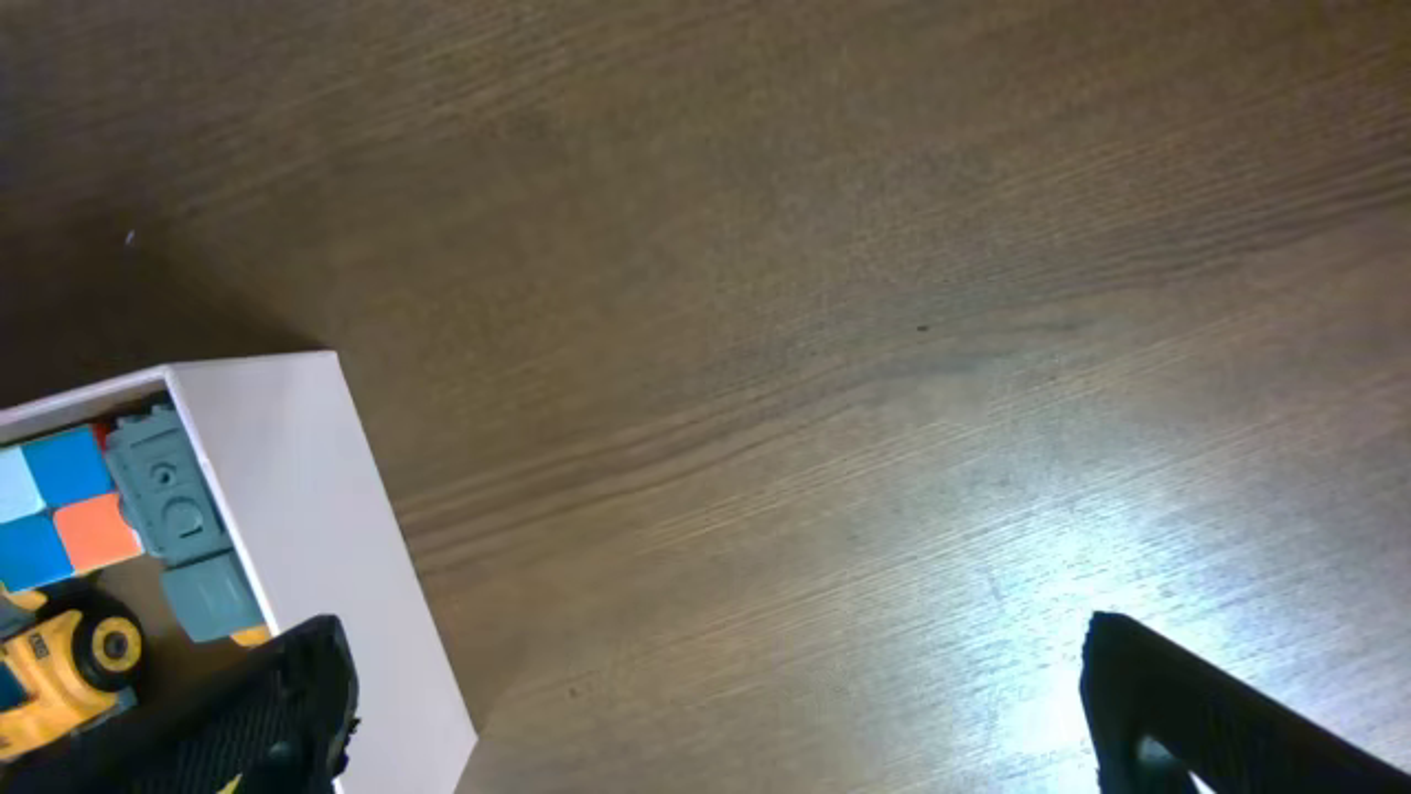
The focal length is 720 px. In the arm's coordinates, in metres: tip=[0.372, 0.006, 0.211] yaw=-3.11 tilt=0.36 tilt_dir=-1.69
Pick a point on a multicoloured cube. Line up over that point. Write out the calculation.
Multicoloured cube: at (67, 532)
Going straight down, the gripper lands at: (673, 436)
Offset right in the picture ≈ -0.217 m
Offset up in the picture ≈ -0.028 m
Picture right, in the arm's axes = (cos(yaw), sin(yaw)) = (cos(-3.11), sin(-3.11)) = (-1.000, -0.032)
Picture up, in the arm's axes = (-sin(yaw), cos(yaw)) = (0.032, -1.000)
Move = offset right × picture right + offset up × picture up = -0.217 × (-1.000, -0.032) + (-0.028) × (0.032, -1.000) = (0.216, 0.035) m
Target = tip + move = (0.372, 0.006) + (0.216, 0.035) = (0.588, 0.041) m
Length of the move = √(0.216² + 0.035²) = 0.219 m
Already lined up (within 0.02 m)? 0.219 ≥ 0.02, so no
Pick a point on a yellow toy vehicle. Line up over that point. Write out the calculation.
Yellow toy vehicle: at (71, 660)
Going straight down, the gripper lands at: (673, 436)
Offset right in the picture ≈ -0.232 m
Offset up in the picture ≈ -0.083 m
Picture right, in the arm's axes = (cos(yaw), sin(yaw)) = (cos(-3.11), sin(-3.11)) = (-1.000, -0.032)
Picture up, in the arm's axes = (-sin(yaw), cos(yaw)) = (0.032, -1.000)
Move = offset right × picture right + offset up × picture up = -0.232 × (-1.000, -0.032) + (-0.083) × (0.032, -1.000) = (0.229, 0.090) m
Target = tip + move = (0.372, 0.006) + (0.229, 0.090) = (0.601, 0.096) m
Length of the move = √(0.229² + 0.090²) = 0.246 m
Already lined up (within 0.02 m)? 0.246 ≥ 0.02, so no
